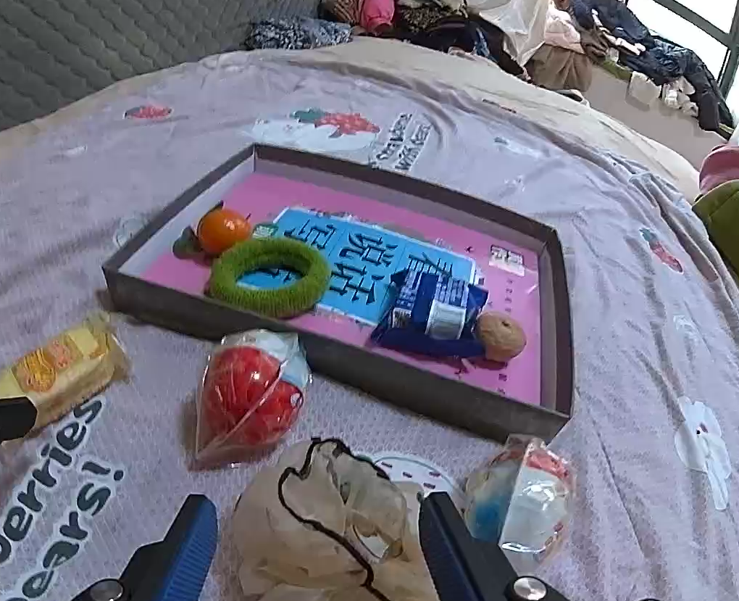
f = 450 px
the cream scrunchie at (x=348, y=556) camera distance (metres) ... 0.121
depth at the blue-white wrapped egg at (x=522, y=502) (metres) ... 0.157
more distant: the red wrapped egg at (x=250, y=396) or the shallow grey box at (x=326, y=360) ... shallow grey box
the yellow cake packet at (x=61, y=371) depth (from camera) (metres) ... 0.193
the small brown ball at (x=501, y=336) camera distance (metres) ... 0.267
